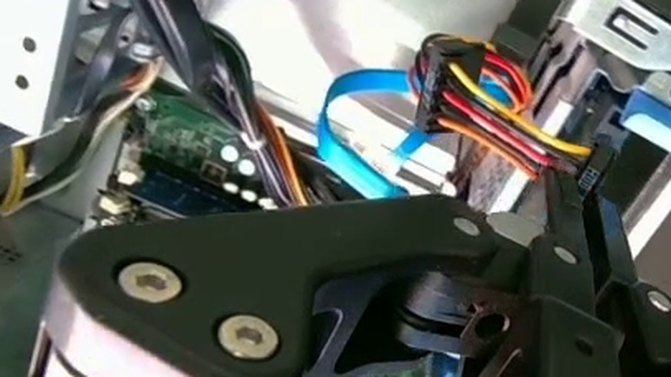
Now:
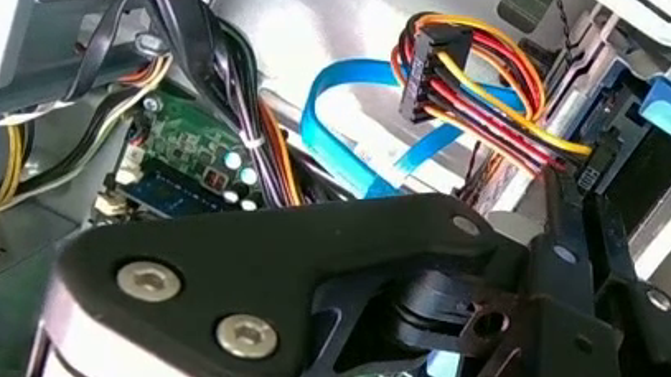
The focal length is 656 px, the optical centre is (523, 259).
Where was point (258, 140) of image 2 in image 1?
[260, 142]
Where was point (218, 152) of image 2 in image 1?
[213, 145]
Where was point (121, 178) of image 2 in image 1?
[124, 179]
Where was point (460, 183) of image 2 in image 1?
[452, 166]
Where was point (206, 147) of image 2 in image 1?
[201, 141]
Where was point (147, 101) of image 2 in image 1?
[140, 101]
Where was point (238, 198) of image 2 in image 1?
[237, 188]
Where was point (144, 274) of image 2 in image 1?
on the gripper
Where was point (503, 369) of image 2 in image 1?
on the gripper
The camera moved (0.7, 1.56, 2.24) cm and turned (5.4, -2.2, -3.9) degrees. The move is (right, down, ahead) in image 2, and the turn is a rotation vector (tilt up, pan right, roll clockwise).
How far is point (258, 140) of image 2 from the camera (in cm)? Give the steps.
Match in image 1: (260, 142)
Lens distortion: small
Without the rotation = (260, 142) rotated by (-5.4, 2.2, 3.9) degrees = (298, 190)
Parallax in y = 190 - 140 = 50 px
Pixels from centre = 190 - 259 = -69 px
Depth = (focal length · move down - pixels from centre · move ahead) / parallax = (656 · 1.56 - (-69) · 2.24) / 50 = (1023.36 - (-154.56)) / 50 = 1177.92 / 50 = 23.6 cm
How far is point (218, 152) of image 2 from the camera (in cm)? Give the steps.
Match in image 1: (213, 145)
Lens distortion: small
Without the rotation = (213, 145) rotated by (-5.4, 2.2, 3.9) degrees = (253, 190)
Parallax in y = 190 - 152 = 38 px
Pixels from centre = 190 - 259 = -69 px
Depth = (focal length · move down - pixels from centre · move ahead) / parallax = (656 · 1.56 - (-69) · 2.24) / 38 = (1023.36 - (-154.56)) / 38 = 1177.92 / 38 = 31.0 cm
